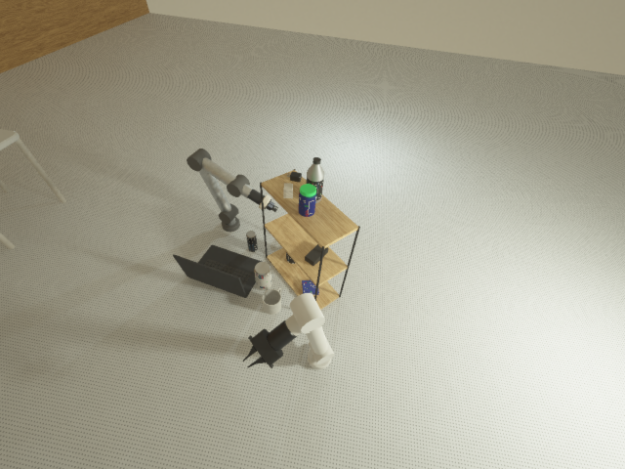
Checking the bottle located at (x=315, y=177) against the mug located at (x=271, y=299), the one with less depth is the bottle.
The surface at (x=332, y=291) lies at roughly 4.9 ft from the camera.
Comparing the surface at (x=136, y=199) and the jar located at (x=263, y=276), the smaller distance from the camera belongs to the jar located at (x=263, y=276).
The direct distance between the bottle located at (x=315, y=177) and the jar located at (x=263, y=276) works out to 1.9 ft.
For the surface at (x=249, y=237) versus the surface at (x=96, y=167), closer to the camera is the surface at (x=249, y=237).
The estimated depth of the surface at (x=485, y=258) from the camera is 5.7 ft.
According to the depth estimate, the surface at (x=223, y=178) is 4.8 ft from the camera.
